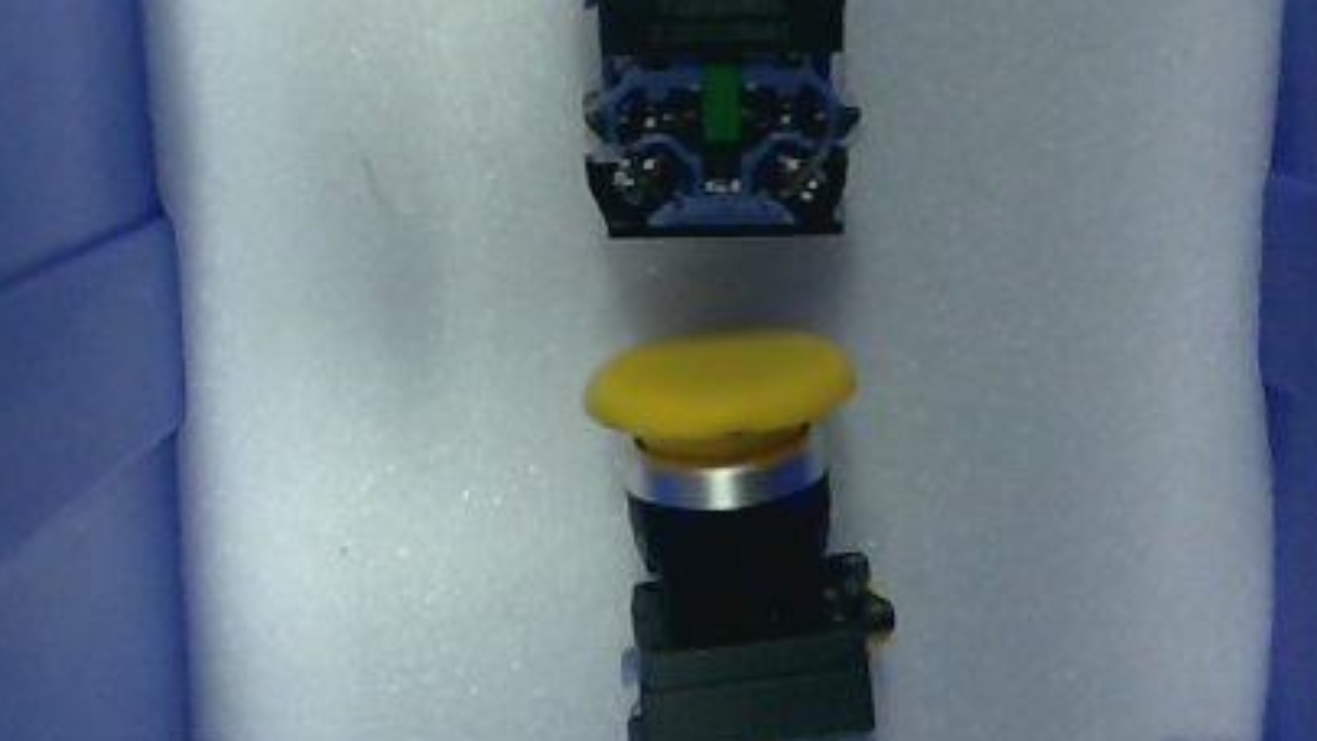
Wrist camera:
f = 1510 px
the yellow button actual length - 3.8 cm
